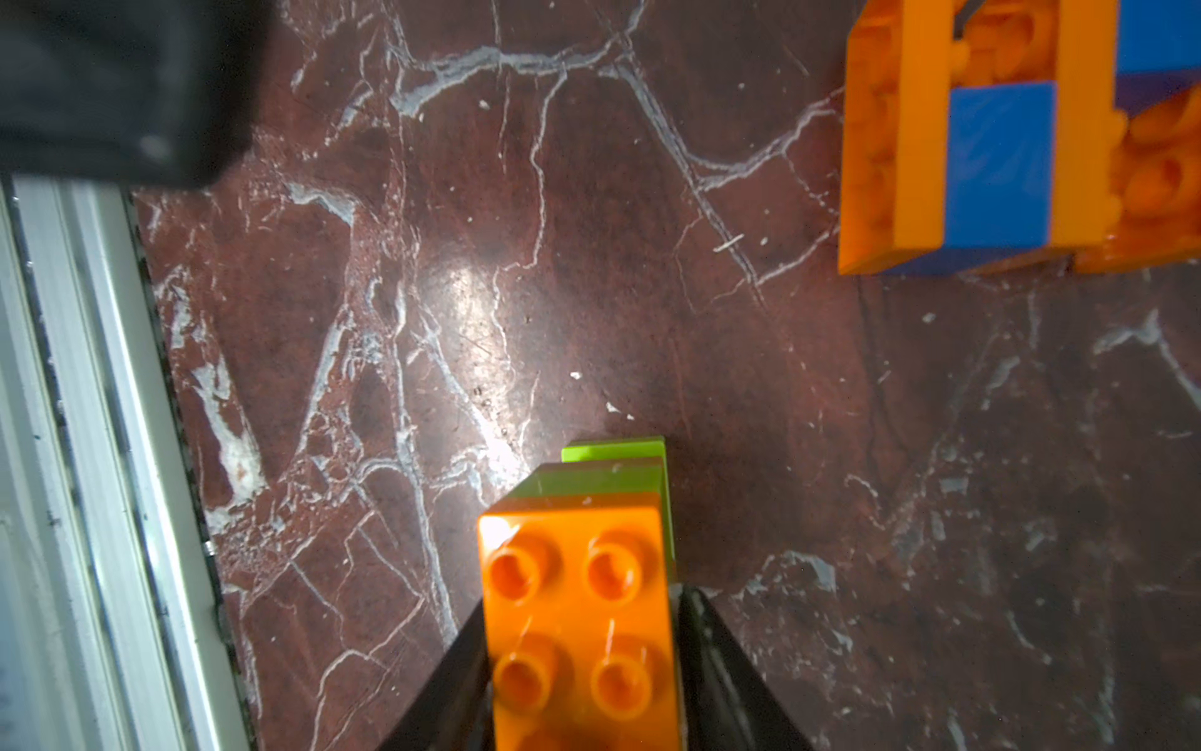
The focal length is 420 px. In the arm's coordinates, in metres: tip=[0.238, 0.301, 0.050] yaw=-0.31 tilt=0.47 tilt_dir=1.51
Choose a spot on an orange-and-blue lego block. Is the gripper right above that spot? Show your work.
Orange-and-blue lego block: at (1003, 118)
Going straight down, the gripper lands at: (592, 609)
Offset right in the picture ≈ 0.086 m
Offset up in the picture ≈ 0.100 m
Picture right, in the arm's axes = (cos(yaw), sin(yaw)) = (cos(-0.31), sin(-0.31)) = (0.952, -0.305)
Picture up, in the arm's axes = (-sin(yaw), cos(yaw)) = (0.305, 0.952)
Move = offset right * picture right + offset up * picture up = 0.086 * (0.952, -0.305) + 0.100 * (0.305, 0.952) = (0.112, 0.069) m
New position = tip + move = (0.238, 0.301) + (0.112, 0.069) = (0.350, 0.370) m
Length of the move = sqrt(0.112^2 + 0.069^2) = 0.132 m
Lined up (within 0.02 m)? 0.132 >= 0.02, so no
